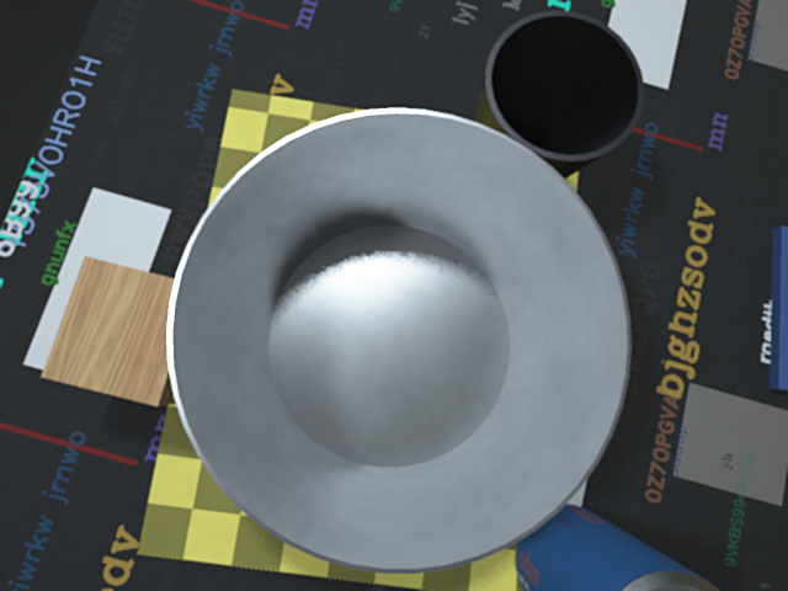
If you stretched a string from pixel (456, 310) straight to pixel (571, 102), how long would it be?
roughly 5.8 inches
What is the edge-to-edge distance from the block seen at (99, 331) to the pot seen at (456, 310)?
roughly 0.3 inches
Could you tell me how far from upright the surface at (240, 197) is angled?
roughly 2 deg
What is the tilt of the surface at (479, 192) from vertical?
roughly 9 deg
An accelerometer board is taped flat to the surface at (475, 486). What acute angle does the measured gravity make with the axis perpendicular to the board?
roughly 78 deg
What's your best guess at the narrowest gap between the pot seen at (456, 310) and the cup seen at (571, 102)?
roughly 0.2 inches
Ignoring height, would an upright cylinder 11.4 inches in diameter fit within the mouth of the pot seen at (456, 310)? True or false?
false
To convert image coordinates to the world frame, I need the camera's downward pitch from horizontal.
roughly 81 deg
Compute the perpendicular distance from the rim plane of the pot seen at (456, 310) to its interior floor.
roughly 4.6 inches
